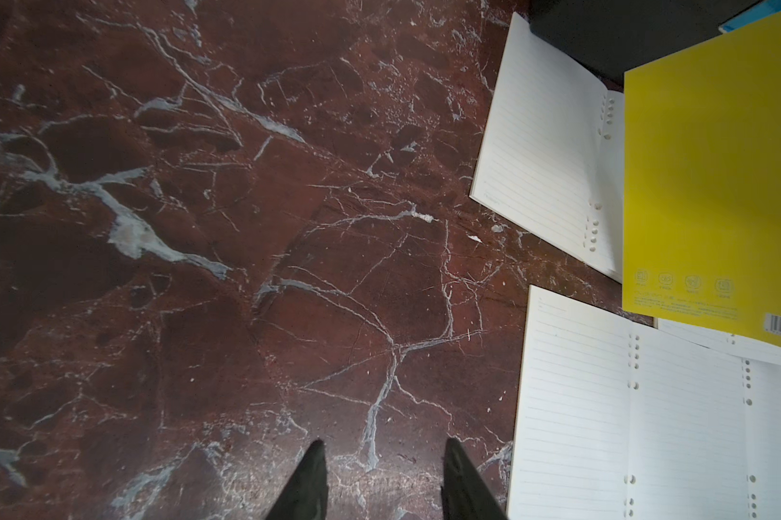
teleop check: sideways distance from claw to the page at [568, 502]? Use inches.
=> 6.5 to the right
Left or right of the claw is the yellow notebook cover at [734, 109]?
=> right
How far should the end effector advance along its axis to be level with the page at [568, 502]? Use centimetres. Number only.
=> 10.6
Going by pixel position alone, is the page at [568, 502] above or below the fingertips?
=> below
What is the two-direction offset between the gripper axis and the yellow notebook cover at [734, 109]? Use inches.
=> 10.7 to the right / 3.2 up
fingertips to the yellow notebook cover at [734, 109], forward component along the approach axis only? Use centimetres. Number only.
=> 21.1
